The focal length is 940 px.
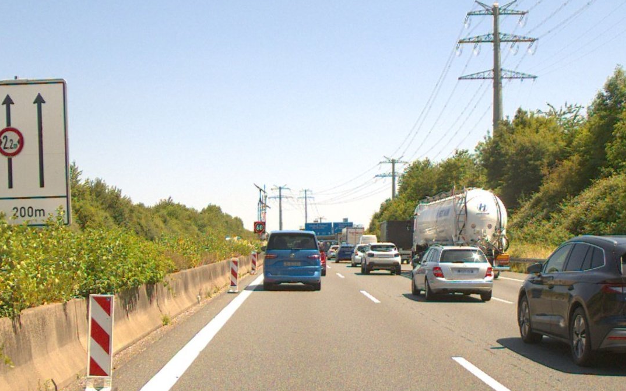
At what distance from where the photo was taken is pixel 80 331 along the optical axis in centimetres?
1111

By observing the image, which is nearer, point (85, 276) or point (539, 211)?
point (85, 276)

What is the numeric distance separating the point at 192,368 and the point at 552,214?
54315mm

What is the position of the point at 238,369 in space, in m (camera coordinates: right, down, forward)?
(-0.92, 2.03, 11.48)

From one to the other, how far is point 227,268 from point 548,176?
4410 centimetres

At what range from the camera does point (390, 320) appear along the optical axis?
1847cm

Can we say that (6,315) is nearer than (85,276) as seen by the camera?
Yes

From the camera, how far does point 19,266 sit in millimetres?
9468

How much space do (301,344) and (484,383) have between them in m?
4.19

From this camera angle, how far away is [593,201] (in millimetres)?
56349

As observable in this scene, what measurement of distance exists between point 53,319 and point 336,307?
1235 centimetres

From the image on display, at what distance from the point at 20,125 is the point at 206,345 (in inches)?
158

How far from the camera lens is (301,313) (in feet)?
66.7

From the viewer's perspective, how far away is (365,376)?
10.9 meters

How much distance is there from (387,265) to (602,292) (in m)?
34.4

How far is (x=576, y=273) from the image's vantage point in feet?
41.0

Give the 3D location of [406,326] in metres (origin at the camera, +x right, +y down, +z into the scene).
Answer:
(1.71, 2.29, 17.18)

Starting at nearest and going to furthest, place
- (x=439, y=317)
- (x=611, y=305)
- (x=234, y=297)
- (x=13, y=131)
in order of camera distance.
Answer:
1. (x=611, y=305)
2. (x=13, y=131)
3. (x=439, y=317)
4. (x=234, y=297)

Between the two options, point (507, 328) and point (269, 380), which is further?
point (507, 328)

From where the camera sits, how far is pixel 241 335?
15282 millimetres

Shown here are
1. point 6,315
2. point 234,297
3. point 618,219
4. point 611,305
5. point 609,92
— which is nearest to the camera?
point 6,315

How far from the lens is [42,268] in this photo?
10.1m

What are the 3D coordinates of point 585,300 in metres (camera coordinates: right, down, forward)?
(3.45, 1.28, 11.92)
